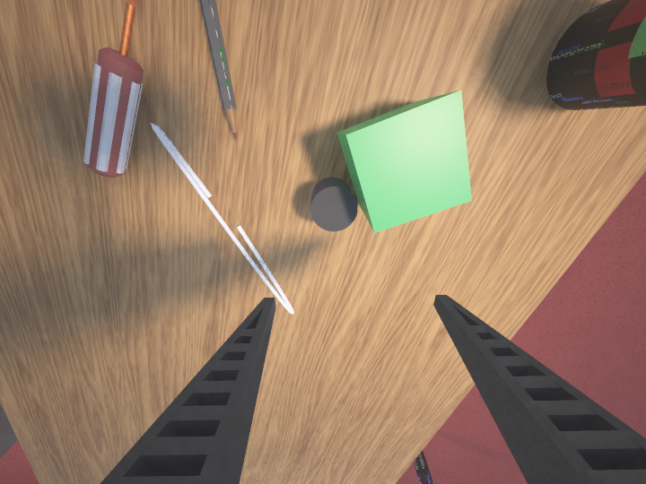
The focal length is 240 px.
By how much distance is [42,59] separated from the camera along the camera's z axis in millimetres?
143

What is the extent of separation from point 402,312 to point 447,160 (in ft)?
0.515

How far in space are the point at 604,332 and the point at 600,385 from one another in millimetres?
497

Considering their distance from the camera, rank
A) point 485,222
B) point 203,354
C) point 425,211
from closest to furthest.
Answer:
1. point 425,211
2. point 485,222
3. point 203,354

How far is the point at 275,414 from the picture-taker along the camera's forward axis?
0.299m

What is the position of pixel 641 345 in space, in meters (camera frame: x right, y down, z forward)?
(1.796, 0.584, 1.365)

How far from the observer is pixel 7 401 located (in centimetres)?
27.5

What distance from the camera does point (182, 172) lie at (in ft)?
0.567

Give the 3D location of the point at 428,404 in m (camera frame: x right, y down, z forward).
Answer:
(0.130, 0.201, 0.299)

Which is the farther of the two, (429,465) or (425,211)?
(429,465)

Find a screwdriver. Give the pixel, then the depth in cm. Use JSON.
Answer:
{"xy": [114, 105], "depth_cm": 13.7}

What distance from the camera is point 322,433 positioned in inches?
12.57

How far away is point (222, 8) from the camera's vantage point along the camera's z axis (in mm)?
136

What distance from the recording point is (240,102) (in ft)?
0.510

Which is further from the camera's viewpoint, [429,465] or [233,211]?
[429,465]

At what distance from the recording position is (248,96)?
0.154 m

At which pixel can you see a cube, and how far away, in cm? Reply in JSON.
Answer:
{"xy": [409, 161], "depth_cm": 12.1}

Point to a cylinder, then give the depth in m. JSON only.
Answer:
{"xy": [333, 204], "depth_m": 0.155}

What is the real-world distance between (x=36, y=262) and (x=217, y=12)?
239 millimetres

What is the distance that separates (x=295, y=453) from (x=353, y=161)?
15.97 inches

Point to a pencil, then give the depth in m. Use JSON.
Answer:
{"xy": [220, 61], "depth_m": 0.139}
